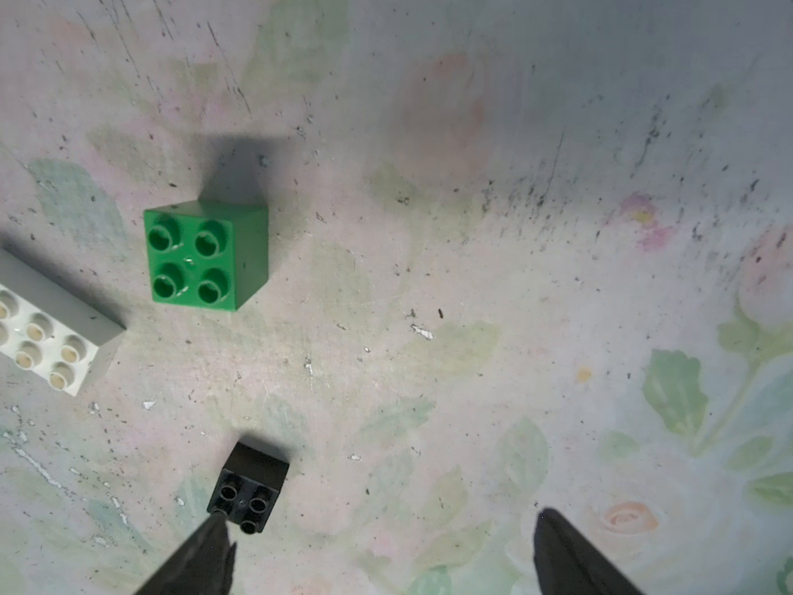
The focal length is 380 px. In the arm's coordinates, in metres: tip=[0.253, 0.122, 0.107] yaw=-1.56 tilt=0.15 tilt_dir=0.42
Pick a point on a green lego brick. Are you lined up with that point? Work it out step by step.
Green lego brick: at (205, 237)
Where the gripper would land: (387, 353)
Offset right in the picture ≈ -0.063 m
Offset up in the picture ≈ 0.059 m
Picture right, in the arm's axes = (cos(yaw), sin(yaw)) = (cos(-1.56), sin(-1.56)) = (0.011, -1.000)
Picture up, in the arm's axes = (-sin(yaw), cos(yaw)) = (1.000, 0.011)
Move = offset right * picture right + offset up * picture up = -0.063 * (0.011, -1.000) + 0.059 * (1.000, 0.011) = (0.058, 0.064) m
Goal = tip + move = (0.253, 0.122) + (0.058, 0.064) = (0.311, 0.186) m
Distance to move = sqrt(0.058^2 + 0.064^2) = 0.086 m
Lined up (within 0.02 m)? 0.086 >= 0.02, so no
